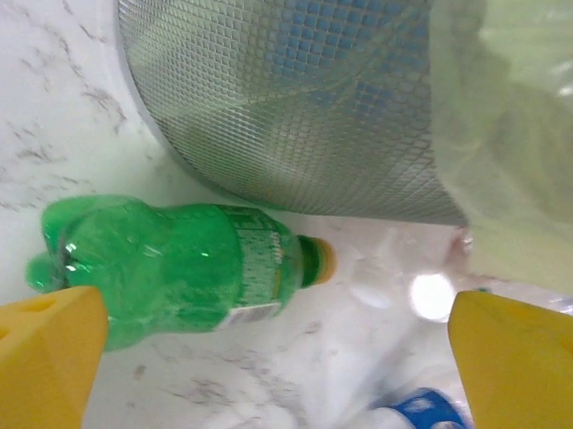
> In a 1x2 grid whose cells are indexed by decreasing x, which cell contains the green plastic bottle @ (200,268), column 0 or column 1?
Column 1
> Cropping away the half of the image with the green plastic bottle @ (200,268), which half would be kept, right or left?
Right
